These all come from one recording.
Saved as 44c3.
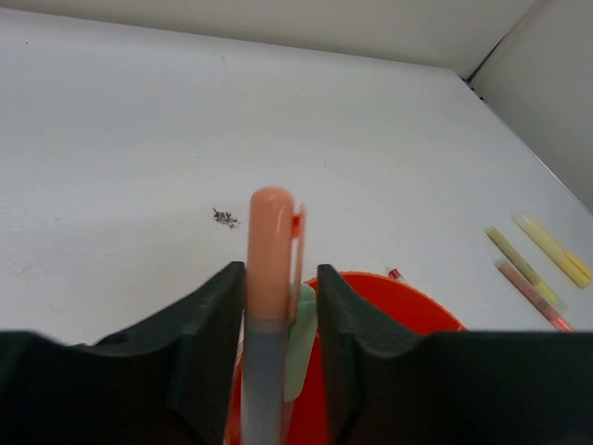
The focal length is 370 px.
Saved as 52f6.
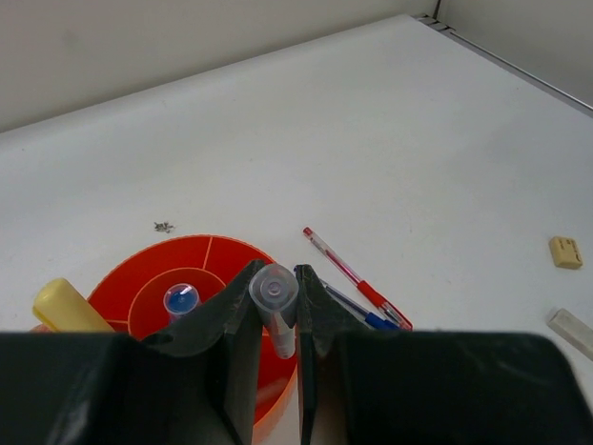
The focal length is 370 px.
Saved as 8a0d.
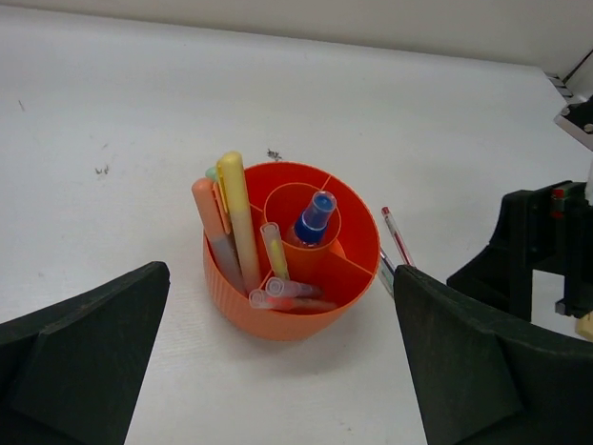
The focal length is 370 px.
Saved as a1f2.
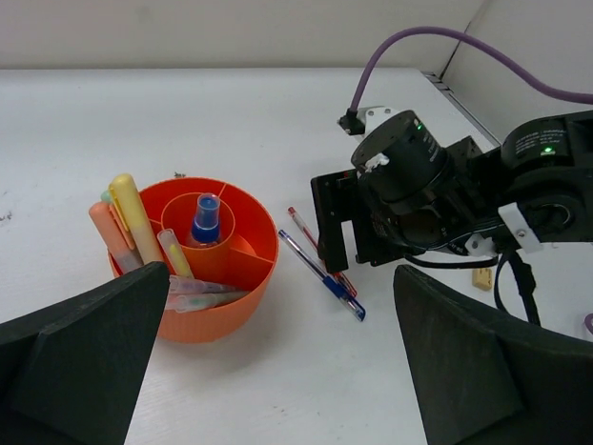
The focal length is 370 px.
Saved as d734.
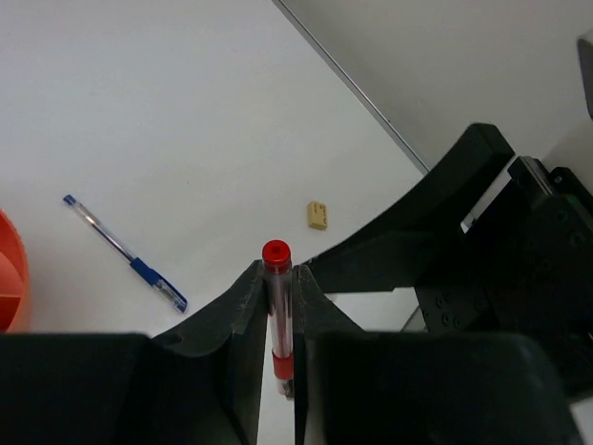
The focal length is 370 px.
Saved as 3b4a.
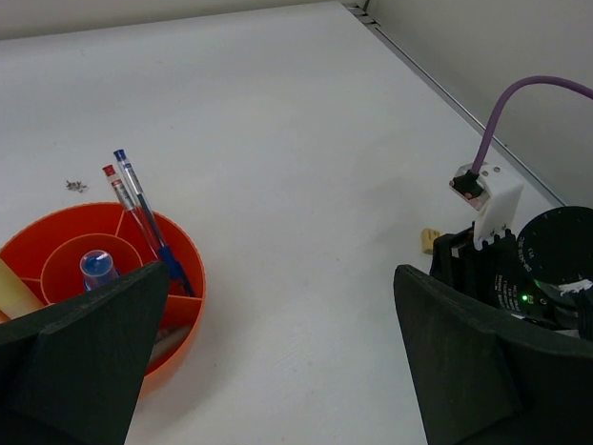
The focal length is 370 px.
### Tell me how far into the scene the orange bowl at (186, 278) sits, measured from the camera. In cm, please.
Approximately 30.8 centimeters.

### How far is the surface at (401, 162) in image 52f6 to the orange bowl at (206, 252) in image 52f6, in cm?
Somewhere around 30.1 centimeters.

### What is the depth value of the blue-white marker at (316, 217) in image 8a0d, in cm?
25.3 centimeters, roughly.

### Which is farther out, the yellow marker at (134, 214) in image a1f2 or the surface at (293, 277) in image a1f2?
I think the surface at (293, 277) in image a1f2.

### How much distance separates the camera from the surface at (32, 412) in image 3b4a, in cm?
Estimated at 7.2 centimeters.

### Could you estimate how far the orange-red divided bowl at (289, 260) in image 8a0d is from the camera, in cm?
It's roughly 27.8 centimeters from the lens.

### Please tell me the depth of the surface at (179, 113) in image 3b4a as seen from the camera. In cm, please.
Close to 49.5 centimeters.

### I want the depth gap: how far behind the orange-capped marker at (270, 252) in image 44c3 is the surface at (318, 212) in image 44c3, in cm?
Close to 22.1 centimeters.

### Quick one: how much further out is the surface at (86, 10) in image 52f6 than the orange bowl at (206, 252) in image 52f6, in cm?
17.3 centimeters.

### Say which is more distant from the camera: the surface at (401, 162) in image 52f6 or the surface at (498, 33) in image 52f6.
Looks like the surface at (498, 33) in image 52f6.

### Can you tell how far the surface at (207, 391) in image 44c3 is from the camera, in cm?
Estimated at 9.0 centimeters.

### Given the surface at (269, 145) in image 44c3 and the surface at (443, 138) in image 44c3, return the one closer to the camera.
The surface at (269, 145) in image 44c3 is in front.

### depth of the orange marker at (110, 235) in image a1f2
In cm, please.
28.9 centimeters or so.

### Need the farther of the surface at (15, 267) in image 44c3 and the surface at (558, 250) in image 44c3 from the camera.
Looks like the surface at (558, 250) in image 44c3.

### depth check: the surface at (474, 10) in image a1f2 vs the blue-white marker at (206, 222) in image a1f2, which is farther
I'd go with the surface at (474, 10) in image a1f2.

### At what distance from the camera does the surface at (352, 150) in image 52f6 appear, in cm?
It's roughly 48.7 centimeters from the lens.

